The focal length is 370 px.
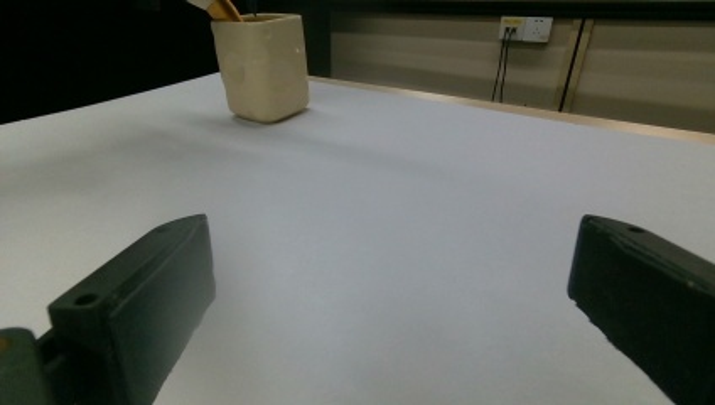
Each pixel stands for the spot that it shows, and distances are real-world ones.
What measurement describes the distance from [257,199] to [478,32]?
53.19 inches

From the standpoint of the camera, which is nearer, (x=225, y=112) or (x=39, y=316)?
(x=39, y=316)

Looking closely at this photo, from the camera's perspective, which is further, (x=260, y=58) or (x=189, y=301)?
(x=260, y=58)

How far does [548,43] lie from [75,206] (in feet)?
4.715

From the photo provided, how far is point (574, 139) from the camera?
35.6cm

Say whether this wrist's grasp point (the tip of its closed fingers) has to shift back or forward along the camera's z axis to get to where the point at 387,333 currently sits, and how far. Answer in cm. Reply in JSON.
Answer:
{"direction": "forward", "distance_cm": 6.0}

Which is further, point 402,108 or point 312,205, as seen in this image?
point 402,108

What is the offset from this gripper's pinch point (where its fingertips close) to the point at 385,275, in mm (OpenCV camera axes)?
(8, 35, 94)

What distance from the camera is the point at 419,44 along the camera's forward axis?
1486 mm

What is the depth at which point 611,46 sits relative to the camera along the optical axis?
1193 mm

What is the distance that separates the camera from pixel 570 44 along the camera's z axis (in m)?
1.239

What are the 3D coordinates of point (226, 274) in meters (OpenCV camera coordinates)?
(-0.075, 0.042, 0.212)

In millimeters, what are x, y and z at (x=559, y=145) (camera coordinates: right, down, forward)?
(192, -53, 345)

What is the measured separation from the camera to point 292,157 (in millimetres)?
346

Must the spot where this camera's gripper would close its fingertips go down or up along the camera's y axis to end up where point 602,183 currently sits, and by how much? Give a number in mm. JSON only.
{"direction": "up", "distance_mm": 21}

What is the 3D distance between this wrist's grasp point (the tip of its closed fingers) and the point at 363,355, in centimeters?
8.1

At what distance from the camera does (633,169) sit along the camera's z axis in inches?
11.80

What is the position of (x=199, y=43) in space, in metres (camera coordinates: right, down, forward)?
(-0.417, -0.423, 0.972)

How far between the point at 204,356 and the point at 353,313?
71 mm

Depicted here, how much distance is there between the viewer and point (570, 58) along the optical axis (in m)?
1.257

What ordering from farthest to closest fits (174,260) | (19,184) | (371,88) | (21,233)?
(371,88), (19,184), (21,233), (174,260)

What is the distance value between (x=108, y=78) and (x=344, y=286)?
86.6 cm

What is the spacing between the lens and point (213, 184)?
30.6cm

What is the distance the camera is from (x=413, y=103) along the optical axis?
0.473 m

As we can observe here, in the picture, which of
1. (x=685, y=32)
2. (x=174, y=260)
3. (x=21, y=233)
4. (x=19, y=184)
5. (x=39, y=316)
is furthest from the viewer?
(x=685, y=32)

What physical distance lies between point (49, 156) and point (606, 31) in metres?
1.475

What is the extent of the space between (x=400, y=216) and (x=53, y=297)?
21.0 cm
